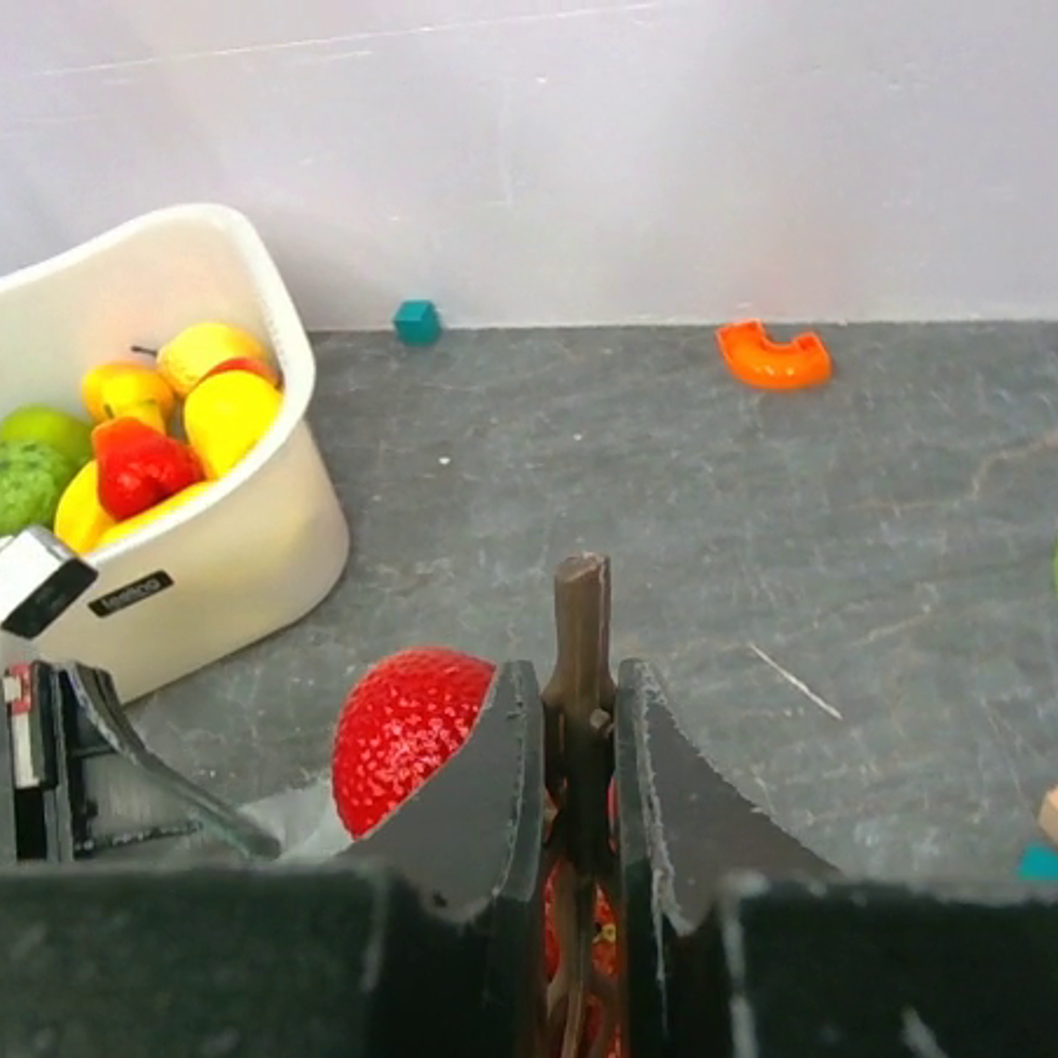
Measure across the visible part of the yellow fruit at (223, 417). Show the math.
True size ≈ 6.0 cm
Endpoints: (193, 448), (261, 380)
Size in the image = √((261 − 193)² + (448 − 380)²) = 96 px
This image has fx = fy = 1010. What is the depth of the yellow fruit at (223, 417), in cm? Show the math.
Distance = focal length × true size / size in the image = 1010 × 6.0 / 96 = 63.1 cm
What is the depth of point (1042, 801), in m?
0.493
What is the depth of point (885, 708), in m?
0.541
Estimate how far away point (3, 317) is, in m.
0.731
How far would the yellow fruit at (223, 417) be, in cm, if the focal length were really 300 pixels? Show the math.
Distance = focal length × true size / size in the image = 300 × 6.0 / 96 = 18.8 cm
